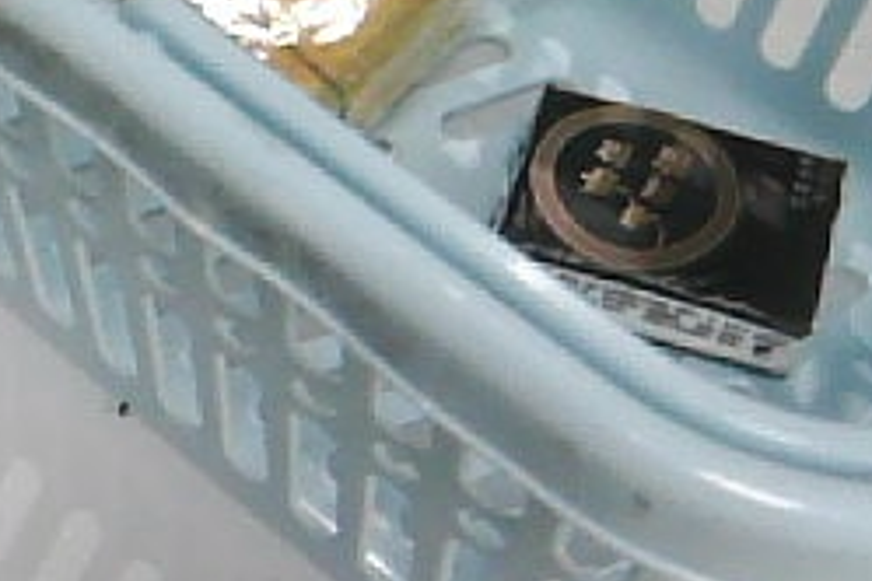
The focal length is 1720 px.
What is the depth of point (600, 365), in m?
0.20
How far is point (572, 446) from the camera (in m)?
0.20
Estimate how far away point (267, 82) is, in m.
0.23
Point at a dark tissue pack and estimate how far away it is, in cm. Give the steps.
Position in the image: (681, 222)
Opposite edges: (513, 186), (823, 272)
Apparent size = √((823 − 513)² + (272 − 186)²) = 322 px
Real size ≈ 7.2 cm
Distance = focal length × real size ÷ apparent size = 1720 × 7.2 ÷ 322 = 38.5 cm
